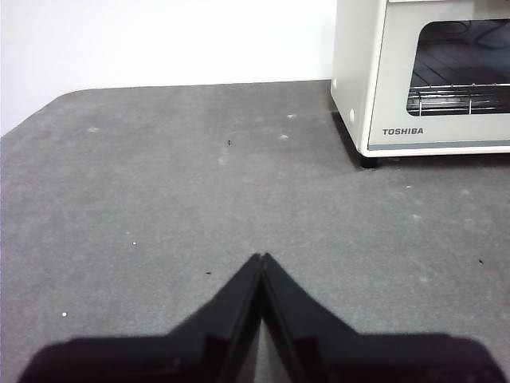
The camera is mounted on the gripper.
Please estimate how far the oven located at <392, 84> lies ahead of the gripper tips along its pointing axis. A rough figure will do. Write numbers in words. -> twenty-six centimetres
which direction should the robot hand go, and how much, to face the oven located at <392, 84> straight on
A rough figure will do. Write numbers in words. -> right by thirteen centimetres, up by five centimetres
